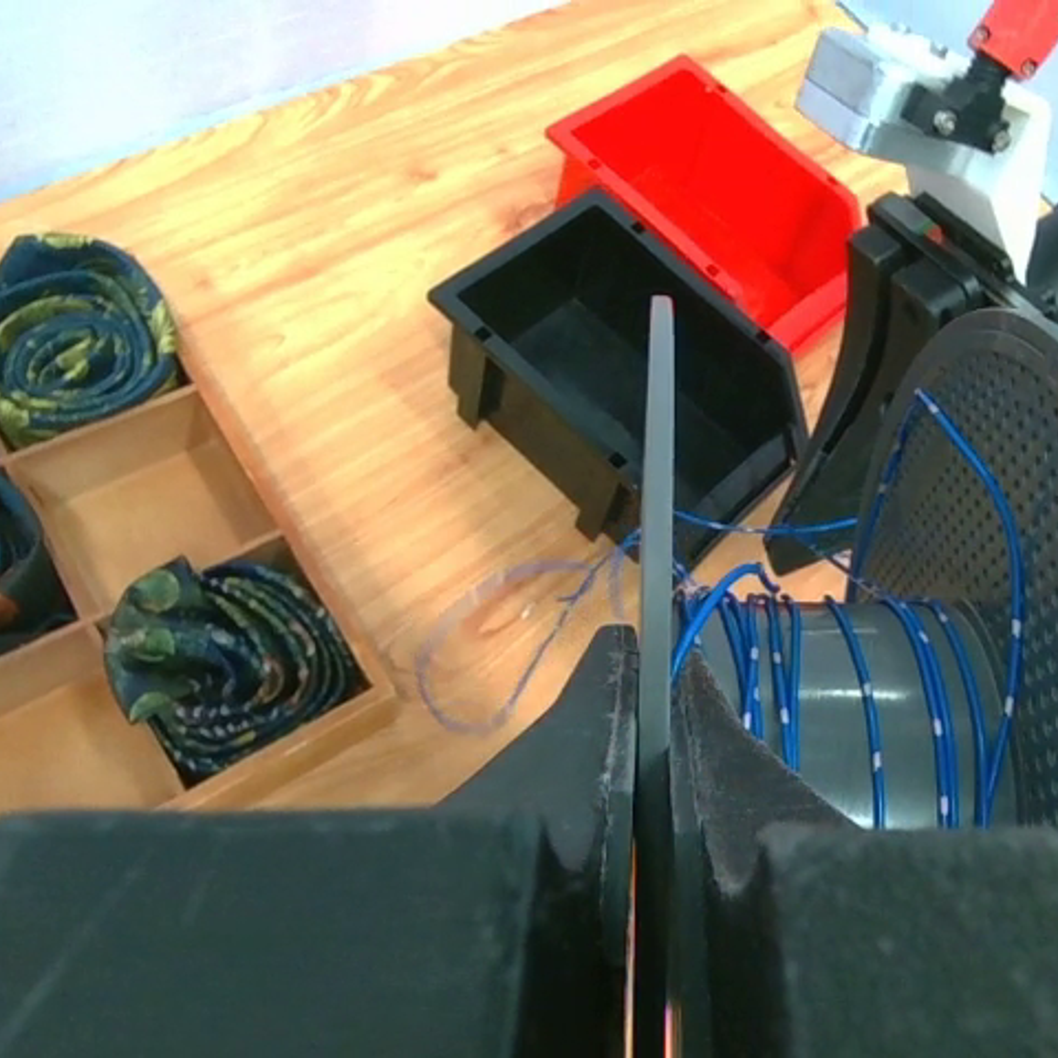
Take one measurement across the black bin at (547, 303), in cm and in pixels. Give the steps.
Actual size ≈ 18.3 cm
Edges: (488, 256), (753, 506)
Size in the image = √((753 - 488)² + (506 - 256)²) = 364 px
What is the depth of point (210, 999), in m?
0.030
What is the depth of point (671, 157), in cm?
60.7
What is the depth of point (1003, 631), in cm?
16.3
